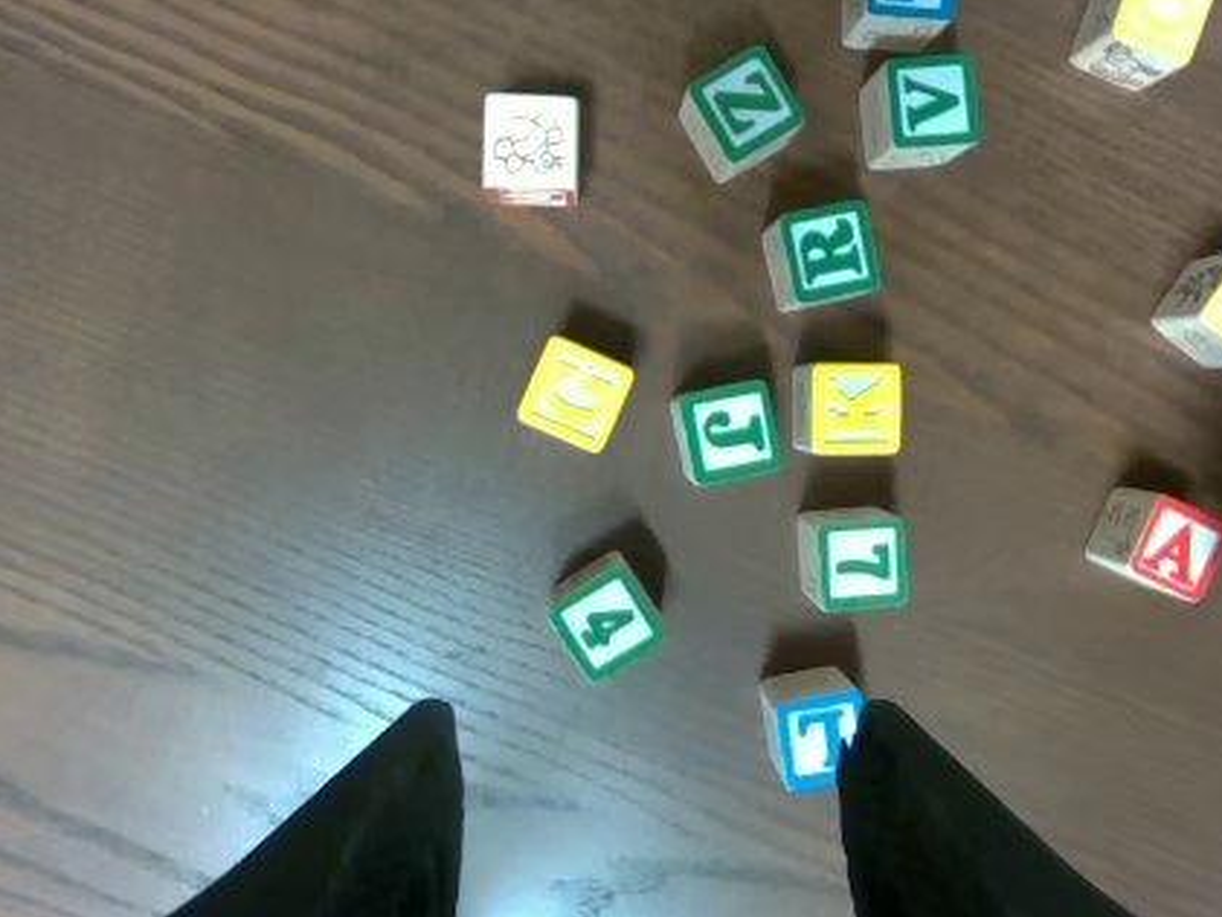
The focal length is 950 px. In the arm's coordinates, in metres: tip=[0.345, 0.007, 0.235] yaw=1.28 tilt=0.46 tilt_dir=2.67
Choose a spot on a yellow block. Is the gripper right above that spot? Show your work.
Yellow block: at (570, 401)
Going straight down, the gripper lands at: (580, 513)
Gap right in the picture ≈ -0.004 m
Gap up in the picture ≈ 0.039 m
Picture right, in the arm's axes = (cos(yaw), sin(yaw)) = (cos(1.28), sin(1.28)) = (0.287, 0.958)
Picture up, in the arm's axes = (-sin(yaw), cos(yaw)) = (-0.958, 0.287)
Move = gap right × picture right + gap up × picture up = -0.004 × (0.287, 0.958) + 0.039 × (-0.958, 0.287) = (-0.039, 0.007) m
Target = tip + move = (0.345, 0.007) + (-0.039, 0.007) = (0.306, 0.014) m
Length of the move = √((-0.039)² + 0.007²) = 0.040 m
Lined up (within 0.02 m)? 0.040 ≥ 0.02, so no
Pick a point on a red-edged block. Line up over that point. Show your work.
Red-edged block: at (1156, 538)
Going straight down, the gripper lands at: (580, 513)
Gap right in the picture ≈ 0.196 m
Gap up in the picture ≈ -0.004 m
Picture right, in the arm's axes = (cos(yaw), sin(yaw)) = (cos(1.28), sin(1.28)) = (0.287, 0.958)
Picture up, in the arm's axes = (-sin(yaw), cos(yaw)) = (-0.958, 0.287)
Move = gap right × picture right + gap up × picture up = 0.196 × (0.287, 0.958) + (-0.004) × (-0.958, 0.287) = (0.060, 0.187) m
Target = tip + move = (0.345, 0.007) + (0.060, 0.187) = (0.405, 0.194) m
Length of the move = √(0.060² + 0.187²) = 0.196 m
Lined up before the move (within 0.02 m)? 0.196 ≥ 0.02, so no
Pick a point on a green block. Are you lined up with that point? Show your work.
Green block: at (727, 425)
Going straight down, the gripper lands at: (580, 513)
Gap right in the picture ≈ 0.048 m
Gap up in the picture ≈ 0.033 m
Picture right, in the arm's axes = (cos(yaw), sin(yaw)) = (cos(1.28), sin(1.28)) = (0.287, 0.958)
Picture up, in the arm's axes = (-sin(yaw), cos(yaw)) = (-0.958, 0.287)
Move = gap right × picture right + gap up × picture up = 0.048 × (0.287, 0.958) + 0.033 × (-0.958, 0.287) = (-0.018, 0.055) m
Target = tip + move = (0.345, 0.007) + (-0.018, 0.055) = (0.327, 0.062) m
Length of the move = √((-0.018)² + 0.055²) = 0.058 m
Lined up (within 0.02 m)? 0.058 ≥ 0.02, so no
